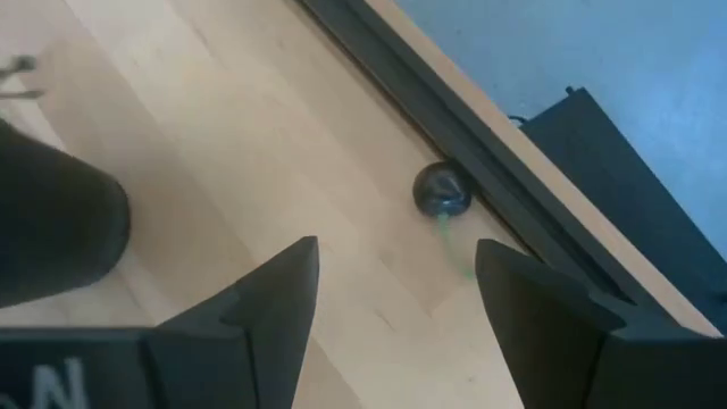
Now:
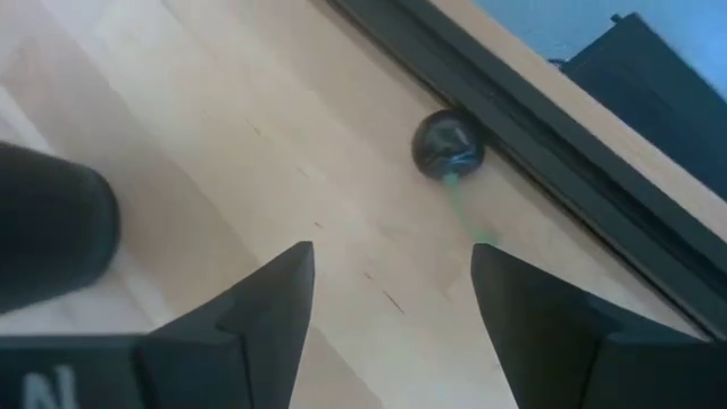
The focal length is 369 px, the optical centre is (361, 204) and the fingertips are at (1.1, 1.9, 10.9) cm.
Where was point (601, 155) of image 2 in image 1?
[559, 212]
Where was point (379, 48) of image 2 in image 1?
[390, 103]
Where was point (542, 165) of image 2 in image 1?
[516, 215]
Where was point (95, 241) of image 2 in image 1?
[108, 240]
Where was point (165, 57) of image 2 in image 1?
[193, 79]
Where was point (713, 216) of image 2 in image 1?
[637, 268]
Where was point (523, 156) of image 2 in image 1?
[501, 206]
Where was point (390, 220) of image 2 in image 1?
[385, 248]
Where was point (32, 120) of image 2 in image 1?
[49, 120]
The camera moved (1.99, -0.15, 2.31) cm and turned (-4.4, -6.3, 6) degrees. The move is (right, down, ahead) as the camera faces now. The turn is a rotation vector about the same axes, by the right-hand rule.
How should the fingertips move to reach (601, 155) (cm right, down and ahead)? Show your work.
In image 1: (559, 212)
Lens distortion: small
With the camera's turn undone = (559, 212) rotated by (4.4, 6.3, -6) degrees = (614, 159)
Shift in x = 614 - 601 = 13 px
Pixels from centre = 614 - 361 = 253 px
Depth = (focal length * move right - pixels from centre * move ahead) / shift = (369 * 1.99 - 253 * 2.31) / 13 = (734.31 - 584.43) / 13 = 149.88 / 13 = 11.5 cm
Right of the camera = (x - centre x) * depth / focal length = (601 - 361) * 11.5 / 369 = 7.5 cm
Down from the camera = (y - centre y) * depth / focal length = (155 - 204) * 11.5 / 369 = -1.5 cm
From the fingertips = (right, down, depth) - fingertips = (7.5, -1.5, 11.5) - (1.1, 1.9, 10.9) = (6.4, -3.4, 0.6) cm
If I closed now, would that point be between the fingertips? no
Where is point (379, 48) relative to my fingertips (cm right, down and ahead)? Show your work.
In image 1: (390, 103)
Lens distortion: small
With the camera's turn undone = (390, 103) rotated by (4.4, 6.3, -6) degrees = (420, 65)
Shift in x = 420 - 379 = 41 px
Pixels from centre = 420 - 361 = 59 px
Depth = (focal length * move right - pixels from centre * move ahead) / shift = (369 * 1.99 - 59 * 2.31) / 41 = (734.31 - 136.29) / 41 = 598.02 / 41 = 14.6 cm
Right of the camera = (x - centre x) * depth / focal length = (379 - 361) * 14.6 / 369 = 0.7 cm
Down from the camera = (y - centre y) * depth / focal length = (48 - 204) * 14.6 / 369 = -6.2 cm
From the fingertips = (right, down, depth) - fingertips = (0.7, -6.2, 14.6) - (1.1, 1.9, 10.9) = (-0.4, -8.1, 3.7) cm
If I closed now, would that point be between the fingertips? no
